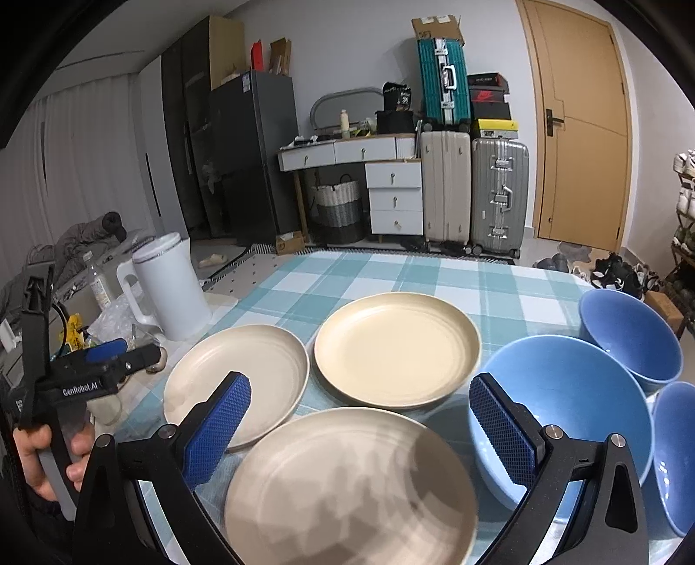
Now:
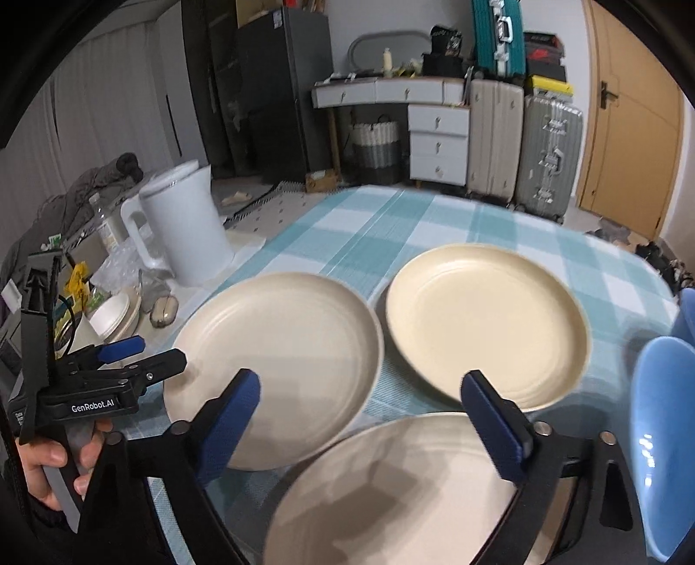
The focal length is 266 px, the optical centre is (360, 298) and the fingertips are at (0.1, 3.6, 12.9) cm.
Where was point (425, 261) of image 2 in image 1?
[349, 309]
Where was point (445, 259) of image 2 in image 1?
[366, 306]
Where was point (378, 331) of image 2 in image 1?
[309, 365]
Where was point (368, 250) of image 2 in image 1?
[313, 305]
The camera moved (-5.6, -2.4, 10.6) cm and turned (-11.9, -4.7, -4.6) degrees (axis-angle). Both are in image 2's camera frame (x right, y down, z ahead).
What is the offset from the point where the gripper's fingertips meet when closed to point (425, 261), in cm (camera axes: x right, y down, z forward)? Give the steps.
In image 1: (349, 309)
Lens distortion: small
Without the rotation = (349, 309) rotated by (11.9, 4.7, 4.6) degrees = (372, 253)
Shift in x = 372 − 425 = -53 px
Pixels from centre = 372 − 360 = 12 px
Depth = (focal length × move right − pixels from centre × move ahead) ÷ shift = (266 × (-5.6) − 12 × 10.6) ÷ (-53) = (-1489.6 − 127.2) ÷ (-53) = -1616.8 ÷ (-53) = 30.5 cm
Right of the camera = (x − centre x) × depth ÷ focal length = (425 − 360) × 30.5 ÷ 266 = 7.5 cm
Down from the camera = (y − centre y) × depth ÷ focal length = (261 − 298) × 30.5 ÷ 266 = -4.2 cm
Offset = (right, down, depth) − fingertips = (7.5, -4.2, 30.5) − (0.1, 3.6, 12.9) = (7.4, -7.8, 17.6) cm
If I closed now, would that point be between the fingertips? no
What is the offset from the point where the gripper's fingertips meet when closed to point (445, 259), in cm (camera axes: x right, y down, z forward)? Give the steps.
In image 1: (366, 306)
Lens distortion: too large to triangulate
Estimated depth ≈ 30.9 cm
Right of the camera ≈ 10.3 cm
Down from the camera ≈ -4.7 cm
Offset = (right, down, depth) − fingertips = (10.3, -4.7, 30.9) − (0.1, 3.6, 12.9) = (10.2, -8.3, 18.0) cm
If I closed now, would that point be between the fingertips? no
